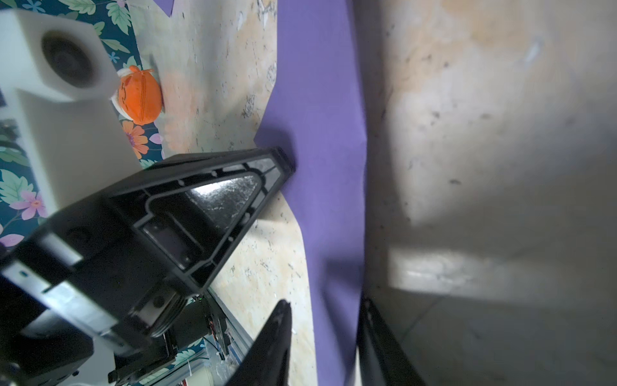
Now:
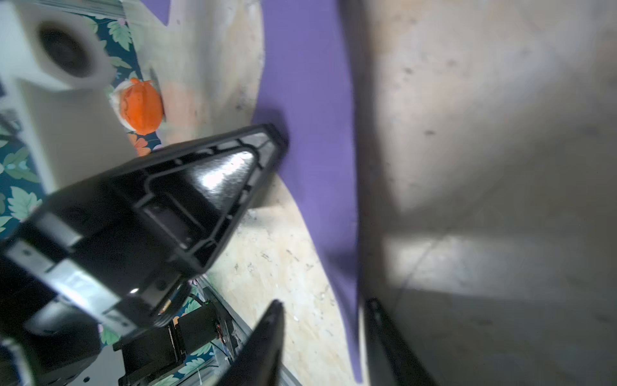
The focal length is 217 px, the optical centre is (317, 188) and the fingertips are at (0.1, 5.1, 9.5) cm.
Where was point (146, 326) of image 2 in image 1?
[142, 346]
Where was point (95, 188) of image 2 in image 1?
[95, 207]
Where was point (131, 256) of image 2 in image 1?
[129, 276]
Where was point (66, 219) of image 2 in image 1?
[66, 240]
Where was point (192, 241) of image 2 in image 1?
[191, 262]
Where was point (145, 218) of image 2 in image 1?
[143, 238]
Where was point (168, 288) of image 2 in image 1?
[165, 304]
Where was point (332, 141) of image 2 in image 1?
[346, 170]
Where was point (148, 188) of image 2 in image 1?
[149, 209]
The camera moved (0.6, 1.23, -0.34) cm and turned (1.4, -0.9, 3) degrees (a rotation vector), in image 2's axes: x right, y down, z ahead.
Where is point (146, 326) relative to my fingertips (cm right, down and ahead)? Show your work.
Same point in image 1: (142, 346)
Lens distortion: small
With the camera's turn undone = (142, 346) rotated by (-1.4, 0.9, -3) degrees = (153, 361)
Parallax in y = 361 − 326 = 35 px
Pixels from centre = 361 − 188 = 173 px
Depth = (focal length × move down − pixels from centre × move ahead) / parallax = (217 × 1.23 − 173 × (-0.34)) / 35 = (266.91 − (-58.82)) / 35 = 325.73 / 35 = 9.3 cm
Right of the camera ≈ -7.4 cm
Down from the camera ≈ 5.6 cm
Offset = (right, down, depth) − fingertips = (-7.4, 5.6, 9.3) − (0.1, 5.1, 9.5) = (-7.5, 0.5, -0.2) cm
Is that point where the fingertips would close? no
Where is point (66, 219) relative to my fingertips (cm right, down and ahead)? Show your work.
Same point in image 1: (66, 240)
Lens distortion: small
With the camera's turn undone = (66, 240) rotated by (-1.4, 0.9, -3) degrees = (75, 258)
Parallax in y = 258 − 219 = 39 px
Pixels from centre = 258 − 188 = 70 px
Depth = (focal length × move down − pixels from centre × move ahead) / parallax = (217 × 1.23 − 70 × (-0.34)) / 39 = (266.91 − (-23.8)) / 39 = 290.71 / 39 = 7.5 cm
Right of the camera = (x − centre x) × depth / focal length = (66 − 317) × 7.5 / 217 = -8.7 cm
Down from the camera = (y − centre y) × depth / focal length = (219 − 188) × 7.5 / 217 = 1.1 cm
Offset = (right, down, depth) − fingertips = (-8.7, 1.1, 7.5) − (0.1, 5.1, 9.5) = (-8.8, -4.0, -2.0) cm
Is that point where the fingertips would close? no
